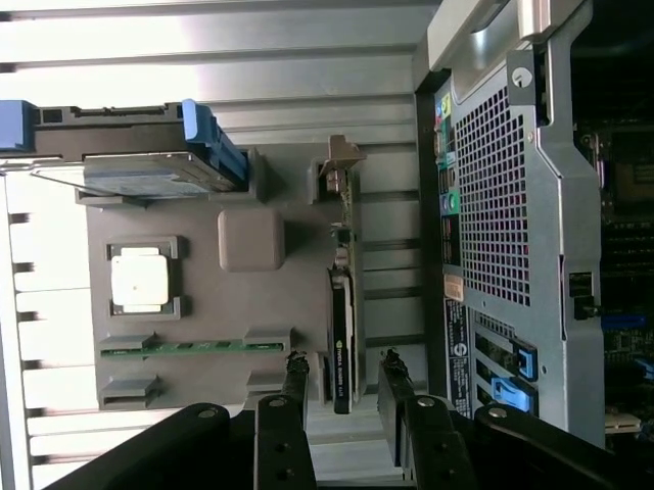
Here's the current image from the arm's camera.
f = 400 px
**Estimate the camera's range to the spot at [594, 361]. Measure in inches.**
6.5

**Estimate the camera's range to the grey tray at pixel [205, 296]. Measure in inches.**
12.7

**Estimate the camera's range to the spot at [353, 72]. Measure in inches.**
12.8

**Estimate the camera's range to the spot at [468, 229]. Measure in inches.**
10.3

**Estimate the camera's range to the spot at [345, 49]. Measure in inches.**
12.8

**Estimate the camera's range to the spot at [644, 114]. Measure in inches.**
12.4

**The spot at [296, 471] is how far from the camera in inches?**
3.0

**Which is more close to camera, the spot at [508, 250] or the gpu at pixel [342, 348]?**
spot at [508, 250]

